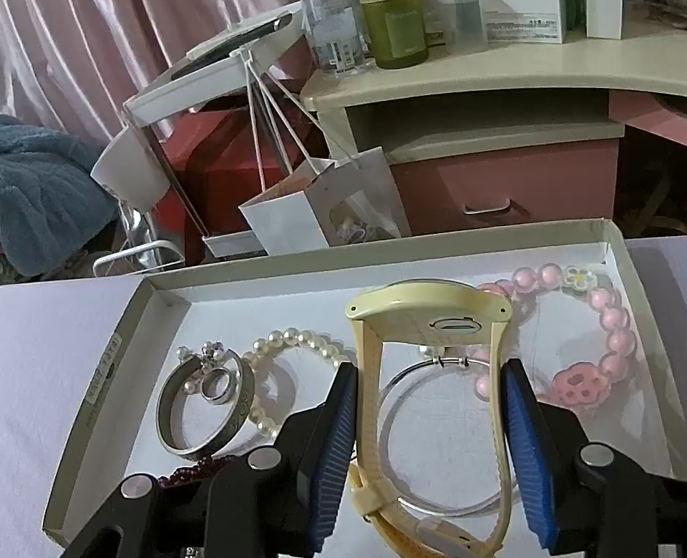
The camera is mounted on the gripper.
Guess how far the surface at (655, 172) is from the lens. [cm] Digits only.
64.8
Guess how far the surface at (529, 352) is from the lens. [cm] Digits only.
18.6
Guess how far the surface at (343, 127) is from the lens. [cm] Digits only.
51.9
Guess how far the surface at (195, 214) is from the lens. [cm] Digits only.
66.1
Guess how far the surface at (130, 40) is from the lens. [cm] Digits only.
76.9
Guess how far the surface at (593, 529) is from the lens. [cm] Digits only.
5.7
